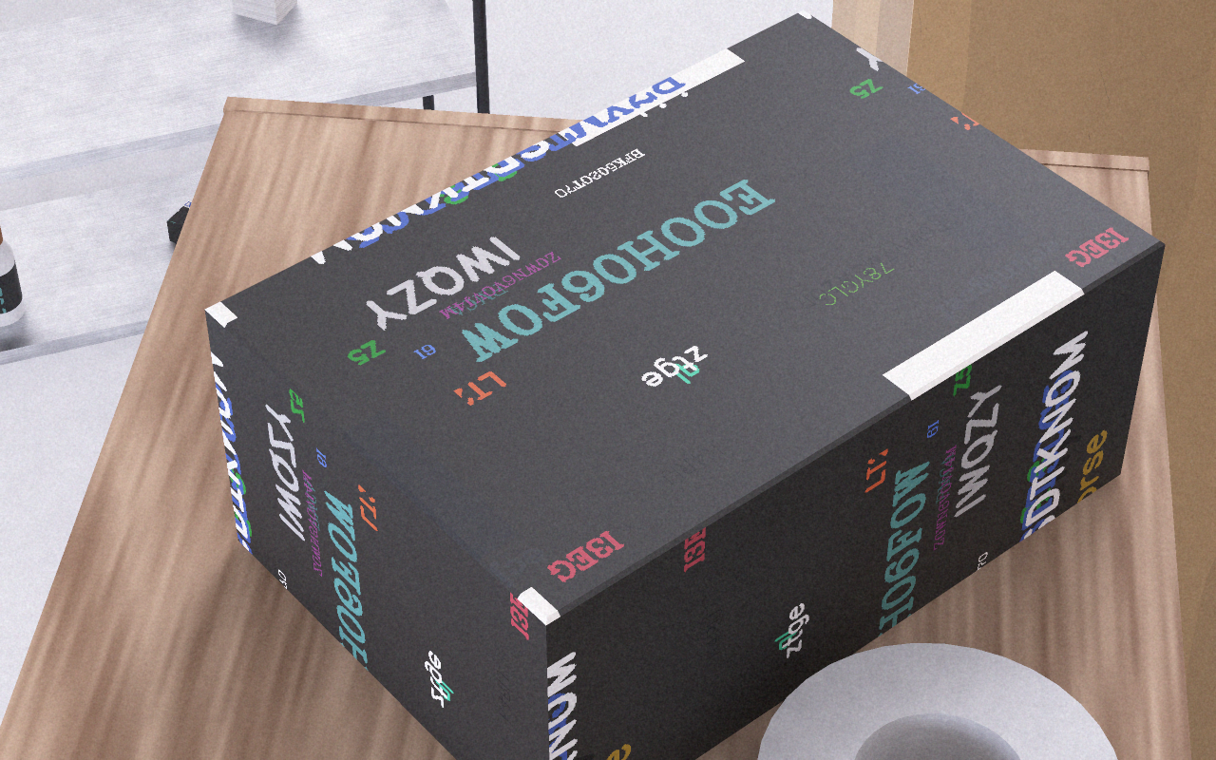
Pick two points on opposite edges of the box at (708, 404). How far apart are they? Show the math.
Physical size ≈ 17.8 cm
Opposite edges: (305, 606), (1106, 206)
Apparent size = √((1106 - 305)² + (606 - 206)²) = 895 px
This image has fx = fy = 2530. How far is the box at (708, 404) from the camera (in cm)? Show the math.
Distance from the camera = focal length × physical size / apparent size = 2530 × 17.8 / 895 = 50.3 cm
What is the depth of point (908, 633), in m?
0.506
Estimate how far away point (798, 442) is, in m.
0.453
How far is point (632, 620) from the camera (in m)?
0.439
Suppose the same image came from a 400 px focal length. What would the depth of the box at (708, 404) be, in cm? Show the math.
Distance from the camera = focal length × physical size / apparent size = 400 × 17.8 / 895 = 8.0 cm
